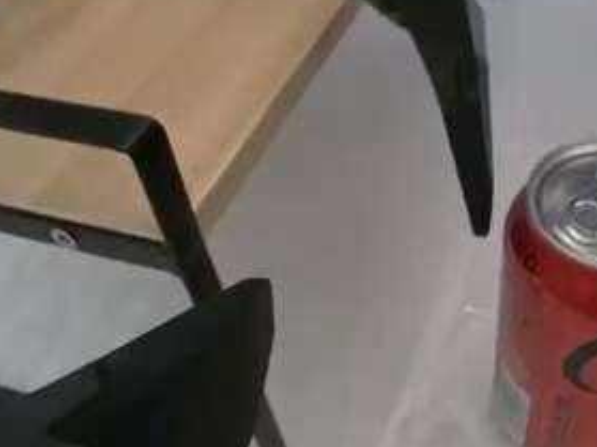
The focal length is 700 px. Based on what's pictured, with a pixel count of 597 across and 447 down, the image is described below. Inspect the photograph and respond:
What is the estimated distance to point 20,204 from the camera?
189 mm

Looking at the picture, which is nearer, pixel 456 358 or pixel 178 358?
pixel 178 358

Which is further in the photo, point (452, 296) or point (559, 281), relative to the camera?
point (452, 296)

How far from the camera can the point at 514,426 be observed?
0.252m

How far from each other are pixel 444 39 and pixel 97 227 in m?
0.101

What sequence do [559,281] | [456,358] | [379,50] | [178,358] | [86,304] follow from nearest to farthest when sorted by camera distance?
[178,358] → [559,281] → [456,358] → [86,304] → [379,50]

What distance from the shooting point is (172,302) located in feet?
1.137

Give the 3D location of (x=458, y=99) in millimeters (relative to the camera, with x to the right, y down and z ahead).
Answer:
(45, -34, 188)

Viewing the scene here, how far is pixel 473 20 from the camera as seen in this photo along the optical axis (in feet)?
0.592

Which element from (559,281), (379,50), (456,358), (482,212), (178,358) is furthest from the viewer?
(379,50)

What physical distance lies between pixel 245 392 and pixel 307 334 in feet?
0.740

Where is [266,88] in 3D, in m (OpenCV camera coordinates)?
(-0.009, -0.040, 0.206)

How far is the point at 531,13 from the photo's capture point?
0.468 metres

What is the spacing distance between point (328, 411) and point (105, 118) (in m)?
0.182

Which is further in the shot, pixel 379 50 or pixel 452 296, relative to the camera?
pixel 379 50

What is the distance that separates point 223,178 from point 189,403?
4.29 inches

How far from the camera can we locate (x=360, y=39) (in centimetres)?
47.5

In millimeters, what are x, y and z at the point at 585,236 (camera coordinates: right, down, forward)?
(79, 4, 181)

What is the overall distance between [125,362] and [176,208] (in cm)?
8.4

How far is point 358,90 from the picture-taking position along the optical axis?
1.438ft

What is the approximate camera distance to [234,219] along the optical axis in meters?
0.378

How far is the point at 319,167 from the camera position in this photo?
1.297ft

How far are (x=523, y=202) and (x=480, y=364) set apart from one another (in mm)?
122
